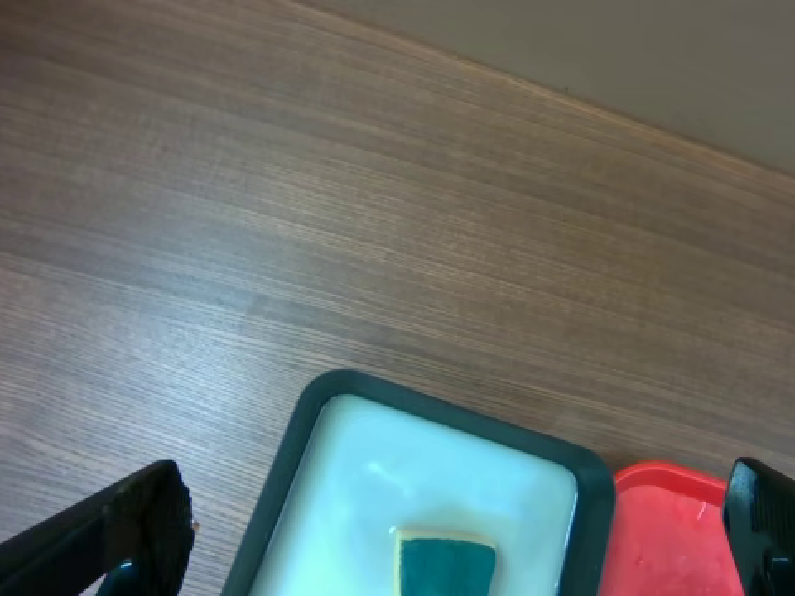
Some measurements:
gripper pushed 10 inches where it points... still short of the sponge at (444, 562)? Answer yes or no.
No

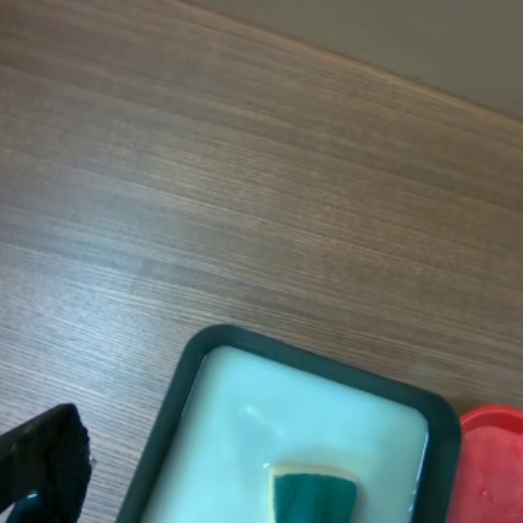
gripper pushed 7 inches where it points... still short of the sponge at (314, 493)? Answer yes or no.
No

